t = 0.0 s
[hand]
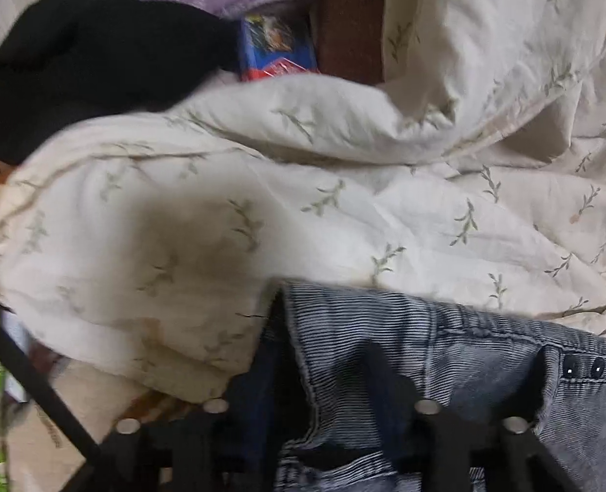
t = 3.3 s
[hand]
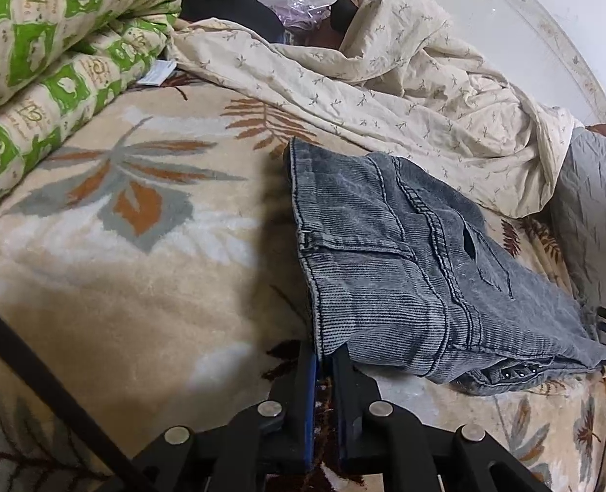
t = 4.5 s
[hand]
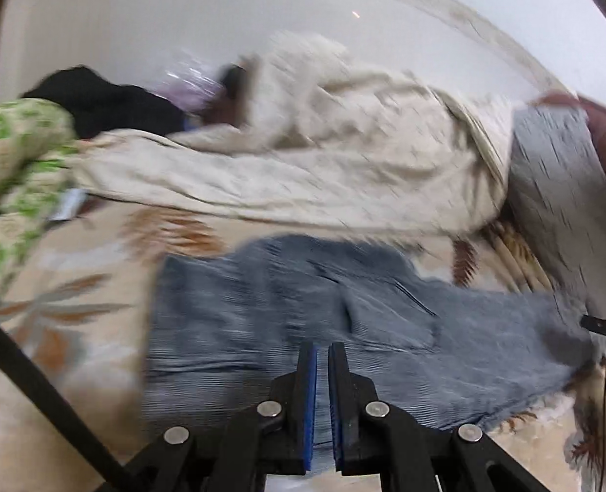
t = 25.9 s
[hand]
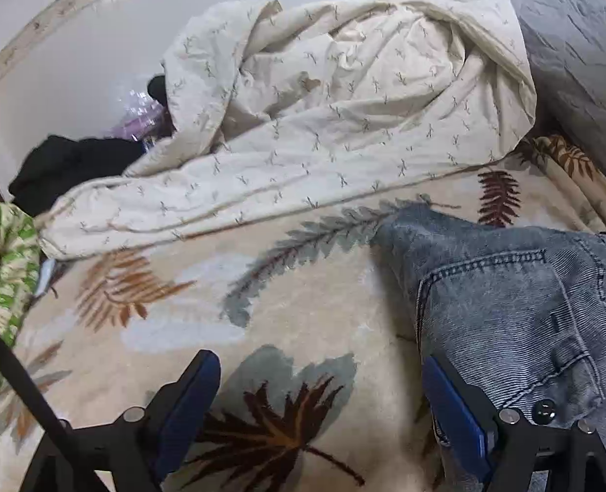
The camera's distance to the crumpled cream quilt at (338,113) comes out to 37.4 centimetres.
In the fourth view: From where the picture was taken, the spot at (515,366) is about 11.5 centimetres away.
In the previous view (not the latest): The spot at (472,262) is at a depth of 45.7 centimetres.
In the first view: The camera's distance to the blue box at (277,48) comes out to 19.3 centimetres.
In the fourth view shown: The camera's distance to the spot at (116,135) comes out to 44.4 centimetres.
